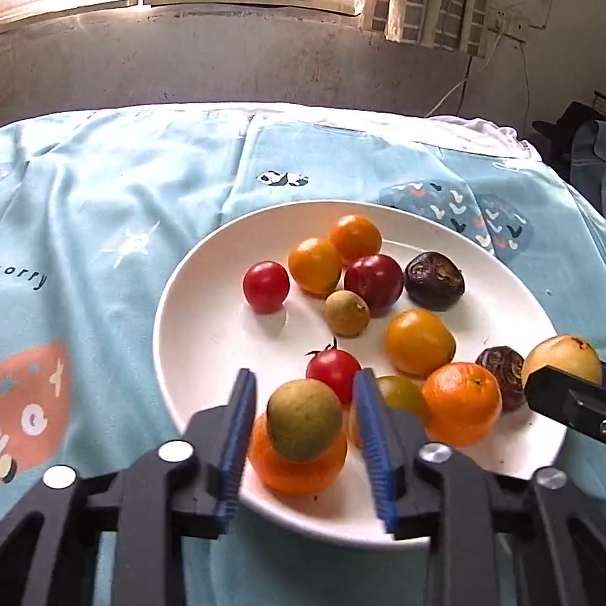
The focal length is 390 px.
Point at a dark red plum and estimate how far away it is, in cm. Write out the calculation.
Position in the image: (374, 283)
Edges: (356, 261), (396, 301)
Size in pixels = √((396 - 356)² + (301 - 261)²) = 57 px
Actual size ≈ 3.7 cm
Distance = focal length · actual size / size in pixels = 390 · 3.7 / 57 = 25.3 cm
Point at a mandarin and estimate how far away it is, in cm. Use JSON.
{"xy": [296, 471], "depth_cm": 15.1}
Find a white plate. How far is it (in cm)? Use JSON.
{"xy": [202, 359], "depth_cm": 21.1}
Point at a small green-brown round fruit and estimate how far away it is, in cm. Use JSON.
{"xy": [305, 420], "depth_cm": 12.0}
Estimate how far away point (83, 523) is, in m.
0.06
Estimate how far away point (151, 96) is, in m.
0.88
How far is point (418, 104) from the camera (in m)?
1.04
